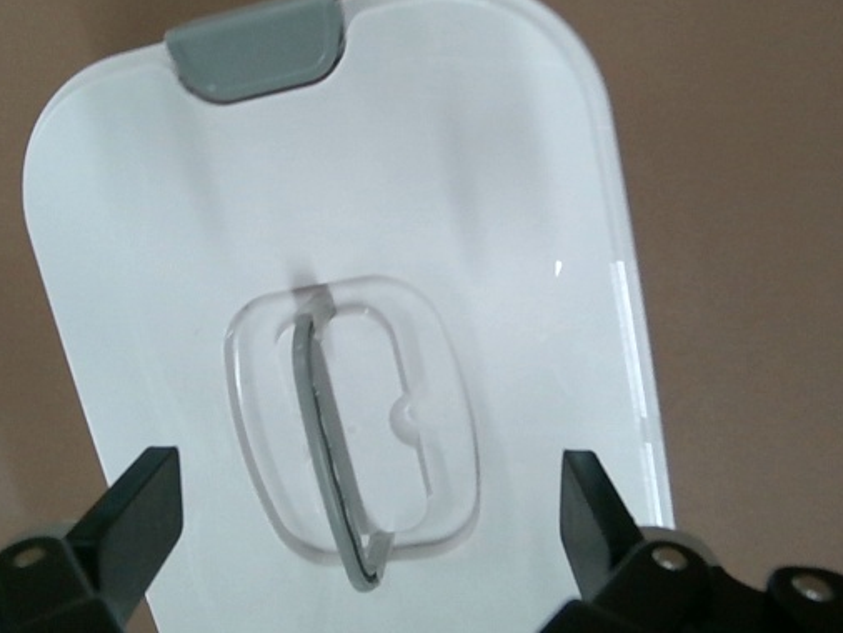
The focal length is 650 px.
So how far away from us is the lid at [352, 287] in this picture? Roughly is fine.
Roughly 25cm from the viewpoint.
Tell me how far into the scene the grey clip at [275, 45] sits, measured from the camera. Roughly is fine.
Estimated at 22cm.
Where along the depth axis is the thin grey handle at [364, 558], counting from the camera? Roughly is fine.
Close to 26cm.
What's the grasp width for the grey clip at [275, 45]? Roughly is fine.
Roughly 3cm.
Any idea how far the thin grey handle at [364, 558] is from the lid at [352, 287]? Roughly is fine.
I'd say 11cm.
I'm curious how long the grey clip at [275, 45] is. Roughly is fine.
It's about 6cm long.
